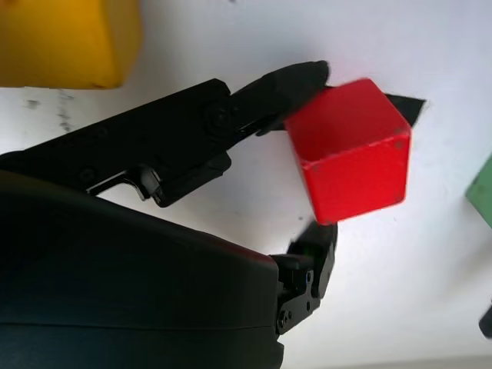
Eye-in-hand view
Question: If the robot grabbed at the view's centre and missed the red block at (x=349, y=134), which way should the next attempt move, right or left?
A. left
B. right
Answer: B.

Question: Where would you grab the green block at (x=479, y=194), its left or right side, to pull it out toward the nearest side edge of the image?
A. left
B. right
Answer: B.

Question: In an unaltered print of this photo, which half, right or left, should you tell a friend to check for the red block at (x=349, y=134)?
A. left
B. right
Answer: B.

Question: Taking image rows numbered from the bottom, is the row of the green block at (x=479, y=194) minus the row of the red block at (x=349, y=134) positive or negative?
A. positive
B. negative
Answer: B.

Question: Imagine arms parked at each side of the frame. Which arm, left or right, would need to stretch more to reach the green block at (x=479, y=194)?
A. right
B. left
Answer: B.

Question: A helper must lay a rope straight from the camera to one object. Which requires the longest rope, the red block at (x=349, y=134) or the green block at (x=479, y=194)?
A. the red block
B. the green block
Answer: B.

